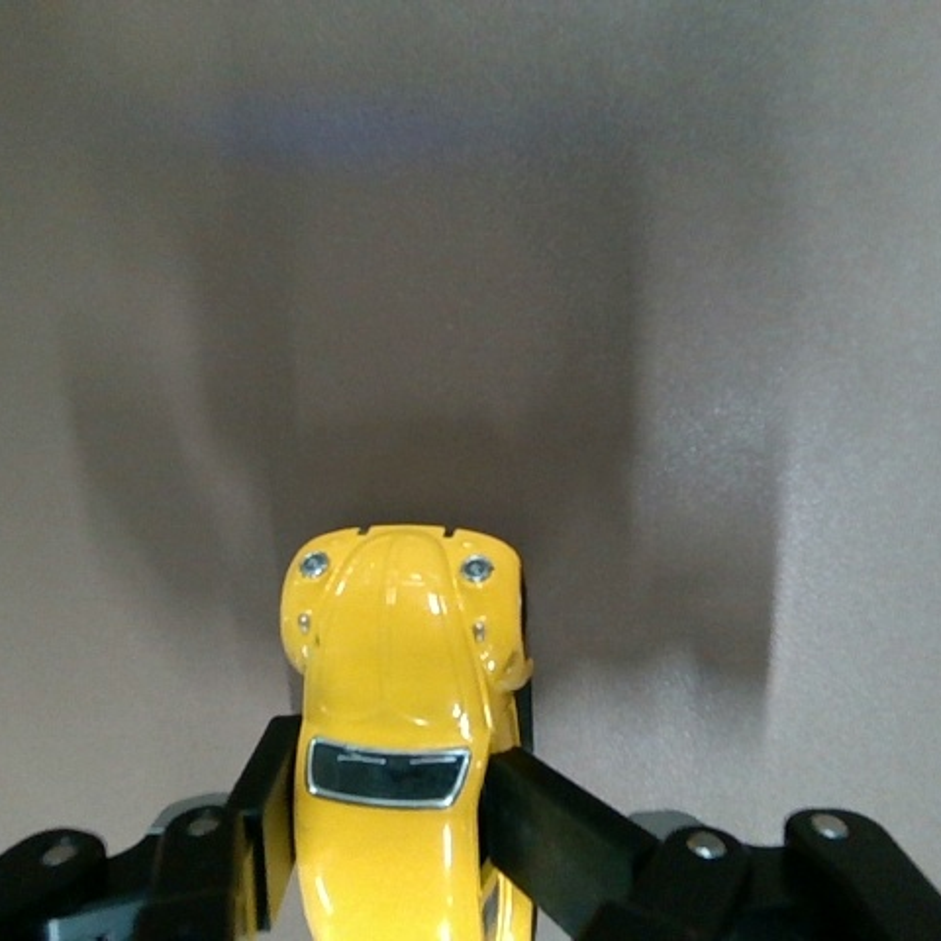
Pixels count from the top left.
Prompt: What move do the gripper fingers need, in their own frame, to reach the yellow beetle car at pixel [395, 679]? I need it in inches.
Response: 0.0 inches to the left, 1.1 inches up and 1.2 inches back

